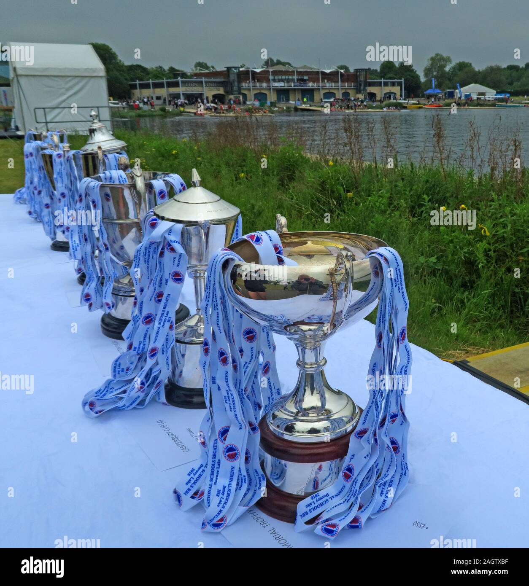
Q: Would you mind estimating how wide the wooden trophy base seen at (297, 455) is? Give it in mm. No need to be exact. Spell it out.
A: one hundred twelve millimetres
Q: Please, the length of the trophy lid seen at (196, 205)? Give it in mm. No need to be exact. Spell it out.
A: one hundred twenty-five millimetres
Q: distance camera the silver trophy seen at (309, 326)
Give it in mm. No need to be exact. Spell it out.
A: nine hundred fifty-seven millimetres
Q: Can u tell how long the silver trophy seen at (309, 326) is
Give it in mm. No need to be exact. Spell it out.
A: three hundred fifty-two millimetres
